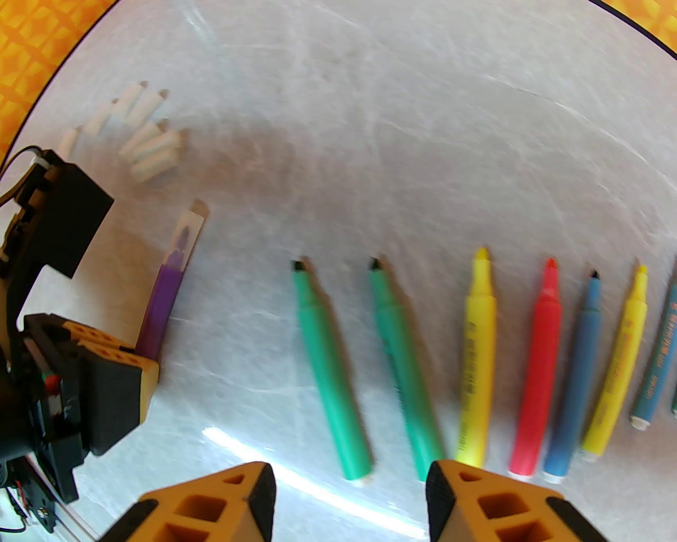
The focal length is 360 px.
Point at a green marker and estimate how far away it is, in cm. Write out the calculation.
Pixel: (391, 321)
Endpoints: (392, 371), (418, 364)
Size in the image = √((418 − 392)² + (371 − 364)²) = 27 px
Real size ≈ 1.3 cm
Distance from the camera = focal length × real size ÷ size in the image = 360 × 1.3 ÷ 27 = 17.3 cm
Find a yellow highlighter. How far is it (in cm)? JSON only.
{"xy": [480, 301], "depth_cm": 16.8}
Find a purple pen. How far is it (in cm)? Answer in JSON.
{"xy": [165, 288], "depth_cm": 20.3}
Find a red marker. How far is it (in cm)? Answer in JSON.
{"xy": [534, 413], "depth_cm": 15.5}
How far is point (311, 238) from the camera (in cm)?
19.9
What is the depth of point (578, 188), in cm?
18.2
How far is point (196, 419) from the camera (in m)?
0.192
